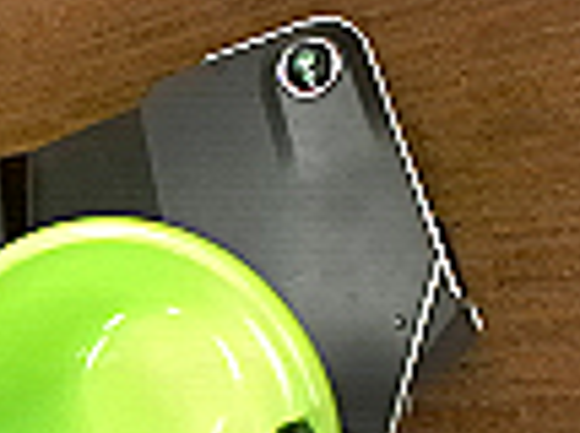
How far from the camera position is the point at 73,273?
170 mm

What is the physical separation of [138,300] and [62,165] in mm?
447

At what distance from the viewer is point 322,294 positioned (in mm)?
400

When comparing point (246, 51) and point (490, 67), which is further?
point (490, 67)

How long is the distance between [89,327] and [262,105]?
307 mm

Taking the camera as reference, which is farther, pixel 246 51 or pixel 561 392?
pixel 561 392

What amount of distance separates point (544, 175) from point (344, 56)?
35.1 cm

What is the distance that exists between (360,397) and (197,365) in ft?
0.77

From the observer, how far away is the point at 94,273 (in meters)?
0.17

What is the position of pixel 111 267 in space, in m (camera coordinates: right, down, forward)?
(-0.066, 0.019, 0.175)

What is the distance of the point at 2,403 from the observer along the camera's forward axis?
6.17 inches

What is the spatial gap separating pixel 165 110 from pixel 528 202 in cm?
45.8

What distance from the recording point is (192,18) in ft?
2.45

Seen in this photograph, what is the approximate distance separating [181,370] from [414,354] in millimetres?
242

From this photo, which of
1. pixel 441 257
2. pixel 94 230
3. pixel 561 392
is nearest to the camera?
pixel 94 230

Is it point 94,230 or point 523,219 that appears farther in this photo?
point 523,219

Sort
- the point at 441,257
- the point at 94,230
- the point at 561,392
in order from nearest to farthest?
the point at 94,230 < the point at 441,257 < the point at 561,392

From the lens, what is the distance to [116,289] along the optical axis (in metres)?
0.18

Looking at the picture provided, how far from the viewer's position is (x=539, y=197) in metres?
0.64

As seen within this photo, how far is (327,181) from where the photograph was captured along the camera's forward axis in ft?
1.37

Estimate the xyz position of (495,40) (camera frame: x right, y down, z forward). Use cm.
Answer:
(25.7, -22.2, 64.9)

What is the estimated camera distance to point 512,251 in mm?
631

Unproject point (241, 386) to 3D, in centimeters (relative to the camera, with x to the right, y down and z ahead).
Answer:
(-1.7, 6.0, 16.8)
